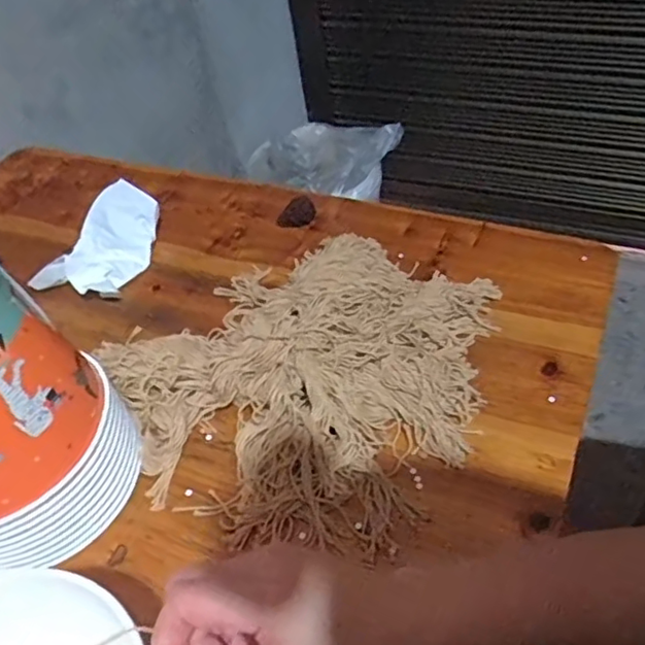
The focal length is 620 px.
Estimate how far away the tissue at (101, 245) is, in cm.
69.8
